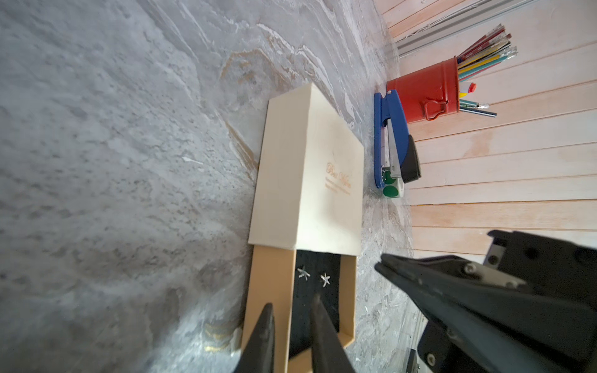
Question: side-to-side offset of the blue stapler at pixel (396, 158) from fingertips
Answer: Right: 16.3 centimetres

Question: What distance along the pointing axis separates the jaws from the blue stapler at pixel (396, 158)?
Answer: 25.0 centimetres

